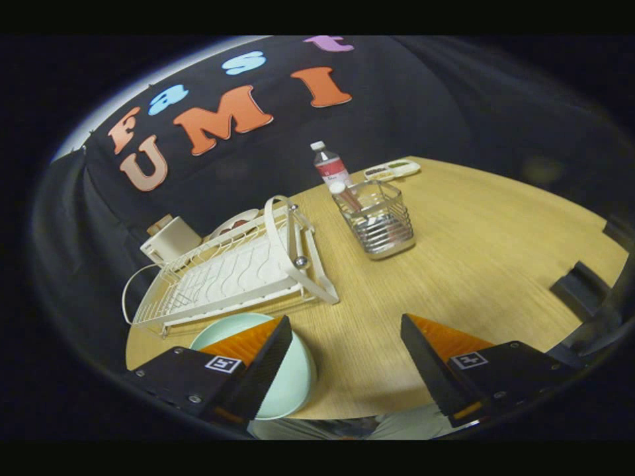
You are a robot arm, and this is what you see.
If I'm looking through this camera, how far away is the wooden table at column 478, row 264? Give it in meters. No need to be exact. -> 0.20 m
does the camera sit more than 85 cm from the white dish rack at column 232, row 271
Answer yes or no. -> No
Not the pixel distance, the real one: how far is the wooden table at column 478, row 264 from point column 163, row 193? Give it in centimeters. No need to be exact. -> 101 cm
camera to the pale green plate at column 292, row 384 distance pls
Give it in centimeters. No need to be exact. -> 16 cm
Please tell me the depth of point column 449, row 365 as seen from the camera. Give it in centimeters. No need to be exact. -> 6 cm
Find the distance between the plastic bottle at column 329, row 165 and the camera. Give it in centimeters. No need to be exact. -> 45 cm
